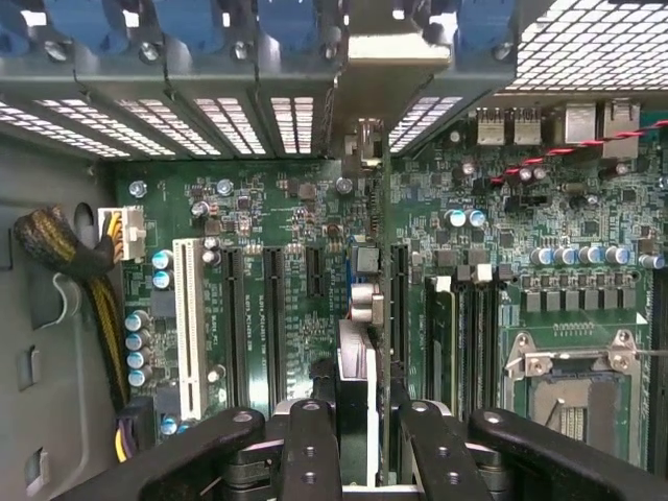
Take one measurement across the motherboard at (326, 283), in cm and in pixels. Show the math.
Actual size ≈ 27.4 cm
Edges: (123, 273), (651, 301)
Size in pixels = √((651 − 123)² + (301 − 273)²) = 529 px
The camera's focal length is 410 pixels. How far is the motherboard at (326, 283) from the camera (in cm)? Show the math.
Depth = focal length × actual size / size in pixels = 410 × 27.4 / 529 = 21.2 cm
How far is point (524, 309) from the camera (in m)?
0.210
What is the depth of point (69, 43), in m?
0.089
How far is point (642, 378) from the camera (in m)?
0.219
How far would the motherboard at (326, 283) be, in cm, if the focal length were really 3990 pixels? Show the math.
Depth = focal length × actual size / size in pixels = 3990 × 27.4 / 529 = 206.7 cm
